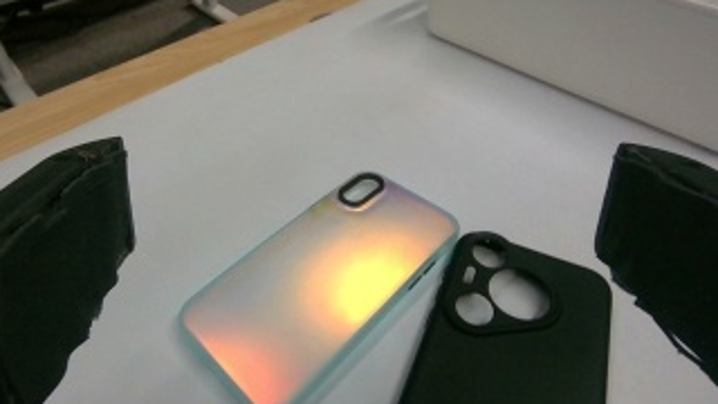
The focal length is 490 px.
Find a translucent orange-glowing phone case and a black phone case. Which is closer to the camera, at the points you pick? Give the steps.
Translucent orange-glowing phone case: at (277, 319), depth ≈ 22.8 cm
Black phone case: at (514, 364), depth ≈ 20.7 cm
Comparison: 20.7 < 22.8
Closer to the camera: black phone case
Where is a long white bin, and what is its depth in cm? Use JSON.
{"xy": [647, 23], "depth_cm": 30.9}
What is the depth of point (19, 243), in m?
0.061
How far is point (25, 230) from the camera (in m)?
0.062
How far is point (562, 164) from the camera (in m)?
0.317
